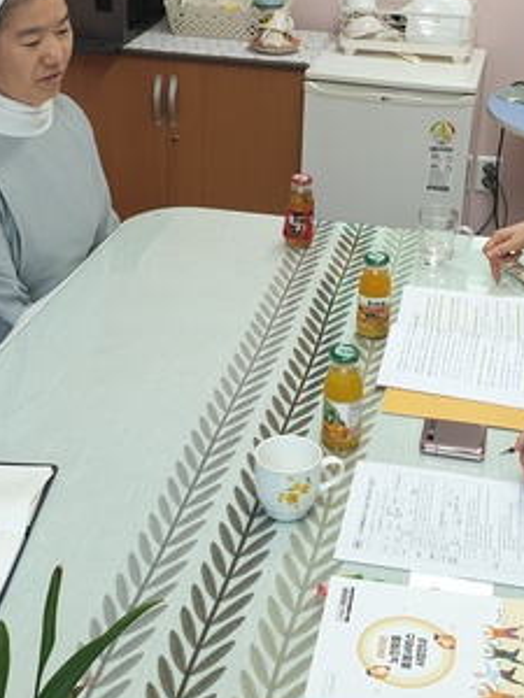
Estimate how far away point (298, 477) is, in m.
1.323
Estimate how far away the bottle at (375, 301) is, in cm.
178.4
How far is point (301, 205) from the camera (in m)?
2.085
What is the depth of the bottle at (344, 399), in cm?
148.2
